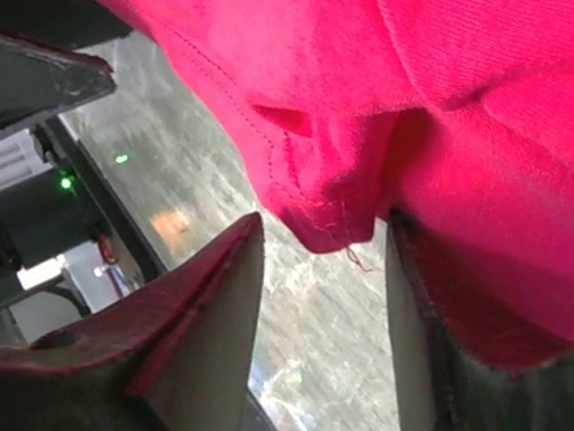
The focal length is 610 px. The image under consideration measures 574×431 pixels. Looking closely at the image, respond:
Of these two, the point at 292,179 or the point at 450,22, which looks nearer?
the point at 450,22

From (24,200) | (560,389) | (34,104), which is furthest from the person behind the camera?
(24,200)

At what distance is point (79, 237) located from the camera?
1.526 ft

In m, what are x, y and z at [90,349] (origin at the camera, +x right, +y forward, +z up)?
(-0.023, 0.075, -0.015)

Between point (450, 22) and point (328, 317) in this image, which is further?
point (328, 317)

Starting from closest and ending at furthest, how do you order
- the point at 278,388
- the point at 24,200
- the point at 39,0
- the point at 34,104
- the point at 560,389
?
the point at 560,389
the point at 34,104
the point at 39,0
the point at 278,388
the point at 24,200

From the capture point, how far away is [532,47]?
74 millimetres

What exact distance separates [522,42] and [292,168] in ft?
0.22

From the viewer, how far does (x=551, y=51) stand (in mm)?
73

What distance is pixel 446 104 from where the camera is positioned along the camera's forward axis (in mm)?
88

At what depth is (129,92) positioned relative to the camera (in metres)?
0.30

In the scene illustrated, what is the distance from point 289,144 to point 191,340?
2.19 inches

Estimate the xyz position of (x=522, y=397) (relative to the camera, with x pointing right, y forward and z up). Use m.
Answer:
(0.017, 0.045, -0.013)

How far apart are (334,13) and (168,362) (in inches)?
2.12

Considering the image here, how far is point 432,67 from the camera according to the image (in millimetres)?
82

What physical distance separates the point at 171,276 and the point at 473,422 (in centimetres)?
6.8

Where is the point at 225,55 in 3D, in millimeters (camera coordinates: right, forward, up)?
(-13, 127, 34)

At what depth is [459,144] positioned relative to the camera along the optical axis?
4.32 inches

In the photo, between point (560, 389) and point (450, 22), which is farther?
point (450, 22)

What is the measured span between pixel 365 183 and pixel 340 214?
0.037ft

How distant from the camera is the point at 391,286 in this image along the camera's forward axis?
0.14 metres

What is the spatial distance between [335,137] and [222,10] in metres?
0.04

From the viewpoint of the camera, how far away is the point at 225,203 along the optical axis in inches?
9.93
